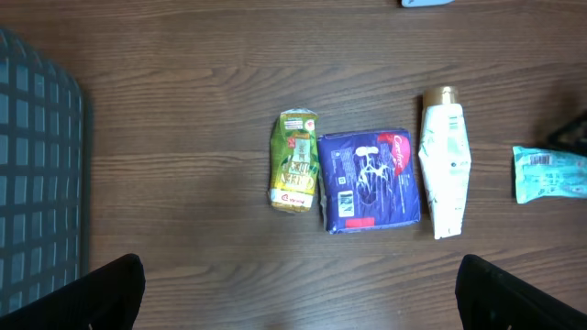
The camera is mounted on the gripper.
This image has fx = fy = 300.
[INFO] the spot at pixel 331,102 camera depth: 17 in
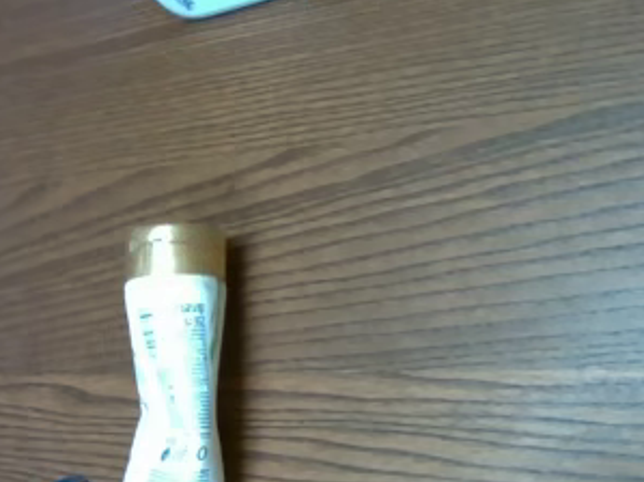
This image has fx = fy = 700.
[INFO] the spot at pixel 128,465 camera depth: 14 in
